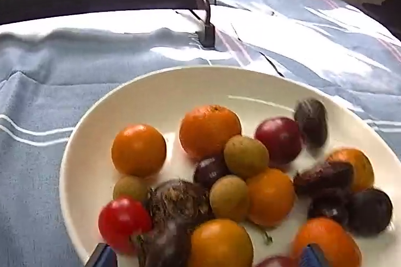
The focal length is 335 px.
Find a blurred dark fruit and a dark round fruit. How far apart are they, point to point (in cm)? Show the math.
Blurred dark fruit: pixel (163, 255), depth: about 15.7 cm
Dark round fruit: pixel (312, 122), depth: about 25.9 cm
Gap in the image plane: about 13.2 cm
Depth gap = 25.9 - 15.7 = 10.2 cm
Total distance = sqrt(gap in the image plane^2 + depth gap^2) = sqrt(13.2^2 + 10.2^2) = 16.7 cm
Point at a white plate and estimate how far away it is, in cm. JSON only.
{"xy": [211, 73], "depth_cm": 30.2}
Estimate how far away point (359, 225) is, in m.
0.214
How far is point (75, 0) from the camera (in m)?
0.382
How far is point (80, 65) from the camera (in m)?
0.346
